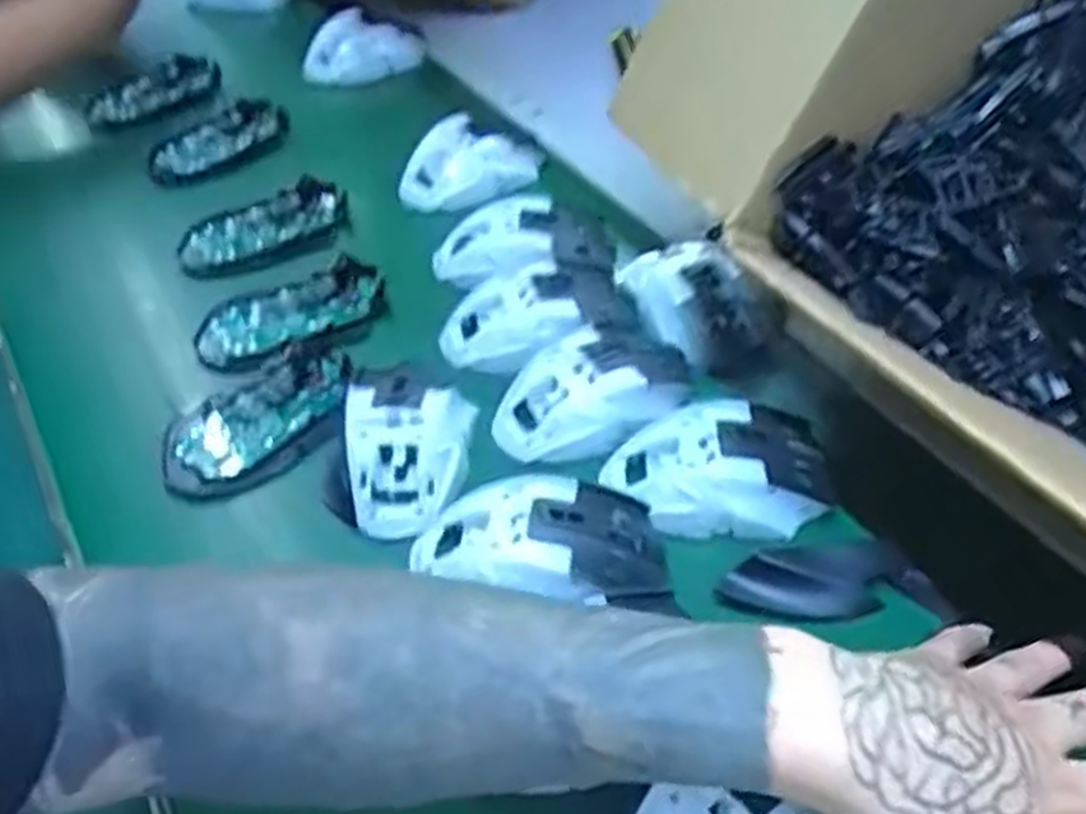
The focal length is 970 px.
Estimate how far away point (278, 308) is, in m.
0.584
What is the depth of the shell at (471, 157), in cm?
70.9
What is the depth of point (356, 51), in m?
0.832
